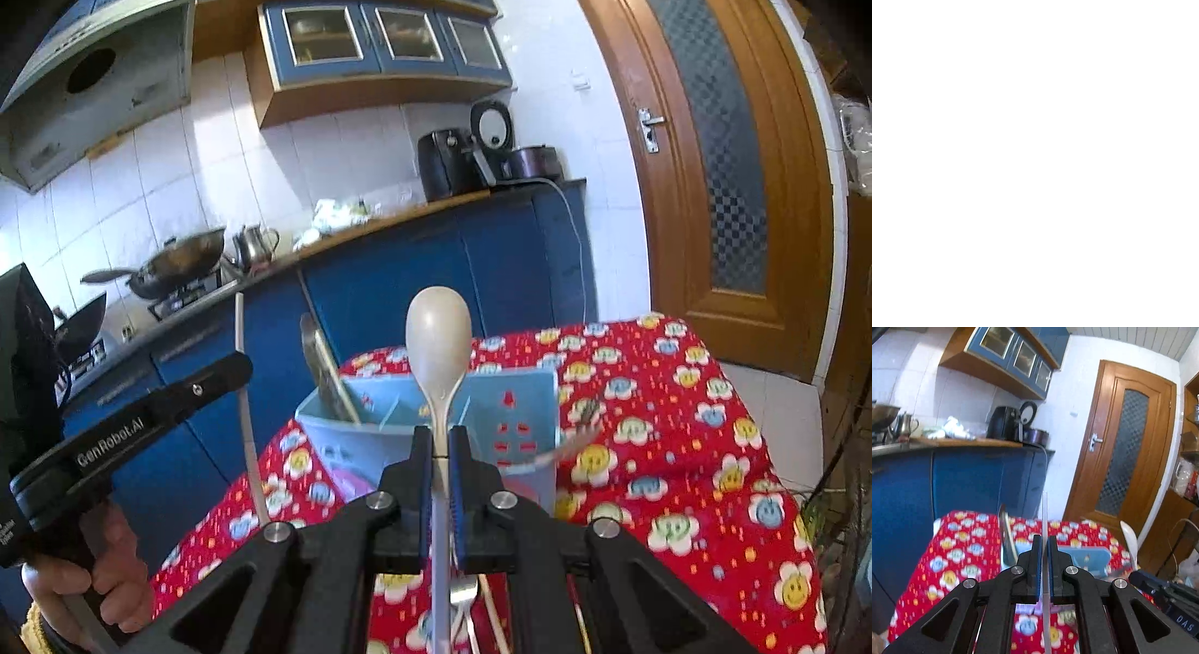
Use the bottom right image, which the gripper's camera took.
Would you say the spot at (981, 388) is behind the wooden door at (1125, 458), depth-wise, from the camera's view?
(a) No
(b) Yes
a
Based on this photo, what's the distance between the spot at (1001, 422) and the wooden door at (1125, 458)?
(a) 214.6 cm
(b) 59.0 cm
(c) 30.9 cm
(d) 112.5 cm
d
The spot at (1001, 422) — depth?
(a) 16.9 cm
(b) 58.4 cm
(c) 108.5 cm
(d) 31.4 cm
c
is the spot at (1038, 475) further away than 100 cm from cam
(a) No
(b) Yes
b
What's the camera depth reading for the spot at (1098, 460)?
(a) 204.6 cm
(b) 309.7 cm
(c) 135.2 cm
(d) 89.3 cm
c
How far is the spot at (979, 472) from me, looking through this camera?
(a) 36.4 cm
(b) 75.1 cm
b
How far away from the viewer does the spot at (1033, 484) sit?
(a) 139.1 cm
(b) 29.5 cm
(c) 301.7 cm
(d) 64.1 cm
a
